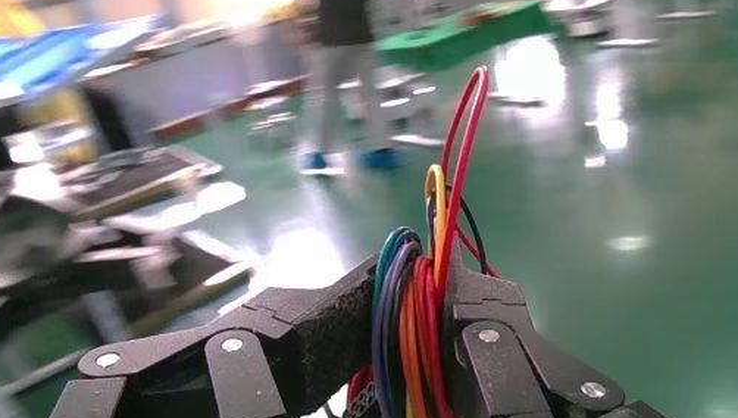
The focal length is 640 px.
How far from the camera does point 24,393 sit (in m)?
2.378

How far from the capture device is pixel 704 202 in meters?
2.379

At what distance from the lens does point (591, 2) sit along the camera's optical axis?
497.8cm

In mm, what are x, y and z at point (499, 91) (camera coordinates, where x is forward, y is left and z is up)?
(4247, -855, 763)

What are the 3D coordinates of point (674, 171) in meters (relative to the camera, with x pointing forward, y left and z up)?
(2.650, -1.267, 0.154)

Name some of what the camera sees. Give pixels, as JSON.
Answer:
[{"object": "wires", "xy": [418, 384]}]

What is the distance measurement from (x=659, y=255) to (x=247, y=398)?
7.551ft

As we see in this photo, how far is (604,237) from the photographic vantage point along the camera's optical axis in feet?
7.737

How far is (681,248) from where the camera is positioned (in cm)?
216.0

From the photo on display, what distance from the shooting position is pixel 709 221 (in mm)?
2256

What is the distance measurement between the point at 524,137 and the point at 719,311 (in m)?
1.731

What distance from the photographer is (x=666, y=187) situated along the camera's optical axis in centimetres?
254.3

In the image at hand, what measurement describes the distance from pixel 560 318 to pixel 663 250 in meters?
0.474

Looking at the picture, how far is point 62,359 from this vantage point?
2.428m

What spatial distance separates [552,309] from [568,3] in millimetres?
3579
